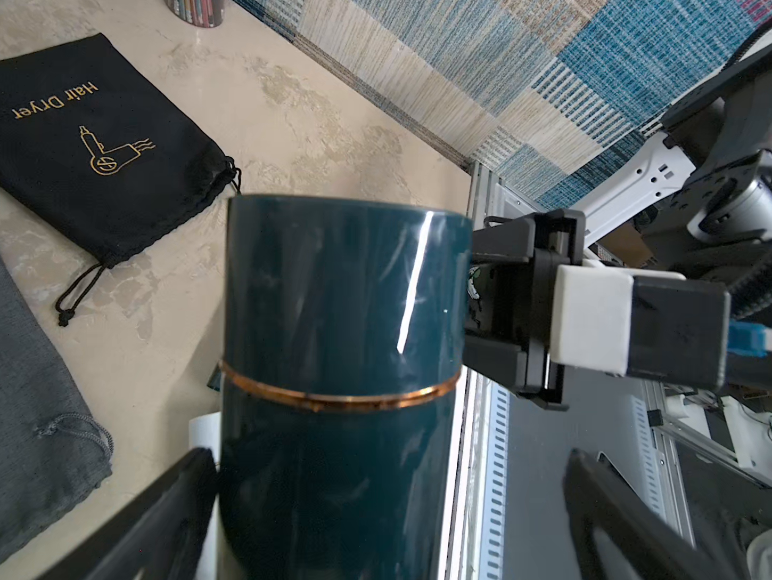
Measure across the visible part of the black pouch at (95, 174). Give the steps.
Physical size ≈ 25.7 cm
Opposite edges: (9, 58), (148, 245)
Size in the image = sqrt((148 - 9)^2 + (245 - 58)^2) = 233 px
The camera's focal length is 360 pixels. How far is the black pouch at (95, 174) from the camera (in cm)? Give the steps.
Distance from the camera = focal length * physical size / size in the image = 360 * 25.7 / 233 = 39.7 cm
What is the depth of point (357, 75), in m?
0.733
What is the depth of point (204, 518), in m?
0.084
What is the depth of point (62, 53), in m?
0.431
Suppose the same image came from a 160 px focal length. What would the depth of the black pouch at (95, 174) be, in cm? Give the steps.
Distance from the camera = focal length * physical size / size in the image = 160 * 25.7 / 233 = 17.6 cm
